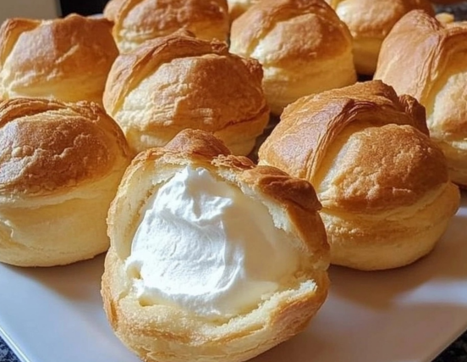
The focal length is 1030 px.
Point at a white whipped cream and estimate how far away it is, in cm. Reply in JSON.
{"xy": [208, 248], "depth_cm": 33.2}
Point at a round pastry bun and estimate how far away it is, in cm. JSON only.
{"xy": [367, 172], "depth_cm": 36.4}
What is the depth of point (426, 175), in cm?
36.7
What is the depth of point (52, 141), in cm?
37.4
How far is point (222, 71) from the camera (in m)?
0.43
